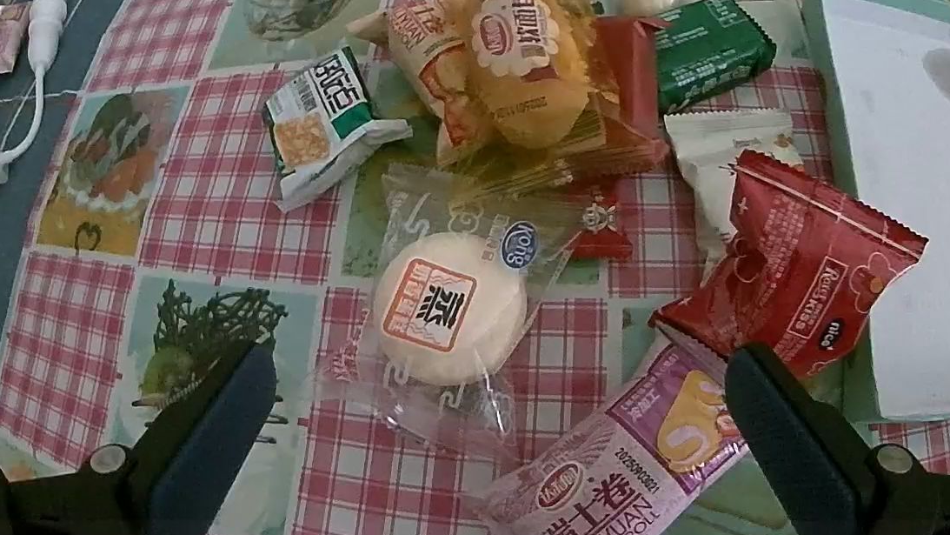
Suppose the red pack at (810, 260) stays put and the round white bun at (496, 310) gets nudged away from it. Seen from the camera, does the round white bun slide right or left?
left
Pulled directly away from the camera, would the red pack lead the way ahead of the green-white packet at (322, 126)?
no
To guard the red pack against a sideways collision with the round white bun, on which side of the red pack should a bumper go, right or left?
left
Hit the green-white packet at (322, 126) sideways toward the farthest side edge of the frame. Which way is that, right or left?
right
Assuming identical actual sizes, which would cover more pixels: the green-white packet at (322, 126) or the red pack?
the red pack
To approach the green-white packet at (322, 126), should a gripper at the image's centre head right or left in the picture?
left
